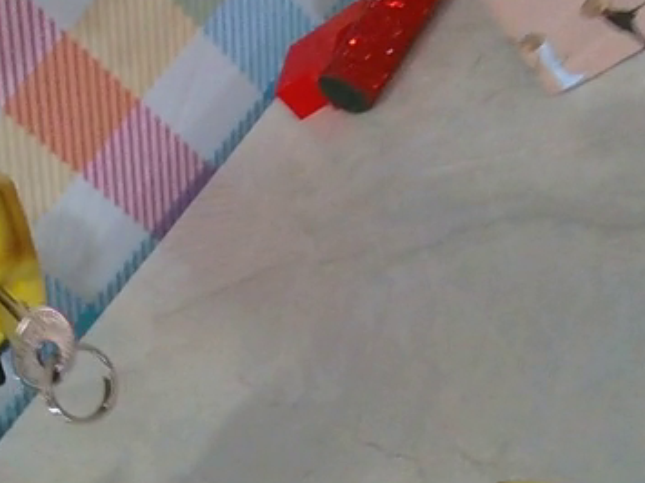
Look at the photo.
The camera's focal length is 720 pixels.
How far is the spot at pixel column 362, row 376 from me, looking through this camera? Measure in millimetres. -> About 331 millimetres.
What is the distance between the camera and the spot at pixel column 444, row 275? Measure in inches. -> About 13.3 inches.
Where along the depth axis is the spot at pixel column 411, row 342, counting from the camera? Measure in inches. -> About 12.8 inches.
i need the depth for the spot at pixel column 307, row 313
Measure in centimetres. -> About 38.9 centimetres.
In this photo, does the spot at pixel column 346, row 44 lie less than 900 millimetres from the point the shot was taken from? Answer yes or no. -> Yes.
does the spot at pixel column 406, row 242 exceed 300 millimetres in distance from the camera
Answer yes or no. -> Yes.
